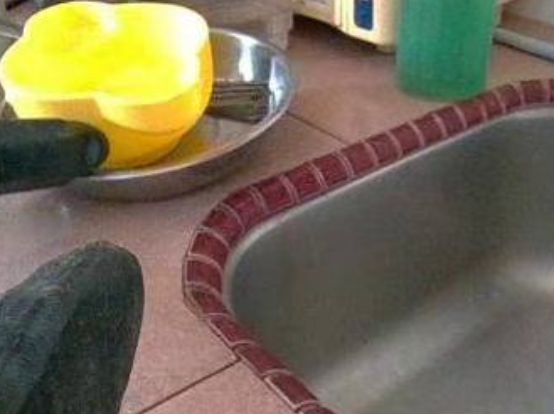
* **camera range to the bowl (cm):** 34.7
* **range to the plate (cm):** 35.8
* **the bowl width estimate (cm):** 10.0
